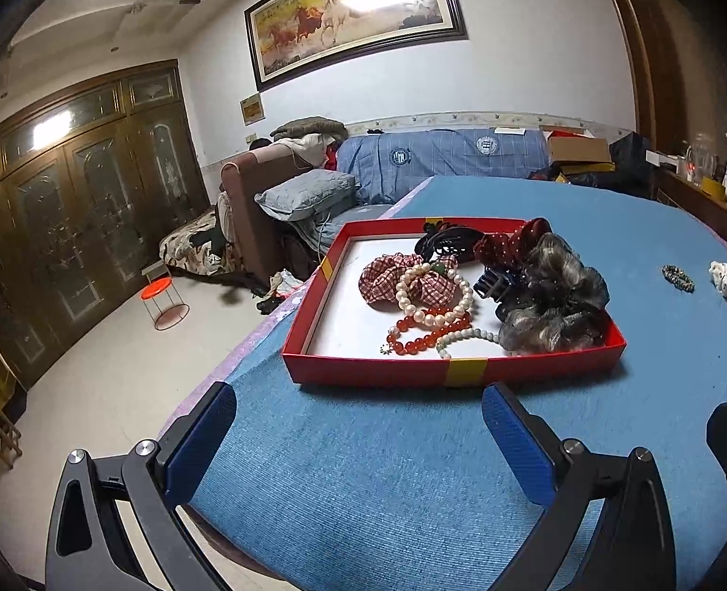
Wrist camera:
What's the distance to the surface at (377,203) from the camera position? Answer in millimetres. ~1873 millimetres
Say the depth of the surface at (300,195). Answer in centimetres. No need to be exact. ~157 centimetres
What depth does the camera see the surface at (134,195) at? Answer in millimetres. ~2340 millimetres
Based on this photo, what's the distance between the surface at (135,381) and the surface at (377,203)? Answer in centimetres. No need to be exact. ~200 centimetres
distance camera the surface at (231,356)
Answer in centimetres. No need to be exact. ~25 centimetres
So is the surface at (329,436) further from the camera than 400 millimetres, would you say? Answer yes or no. no
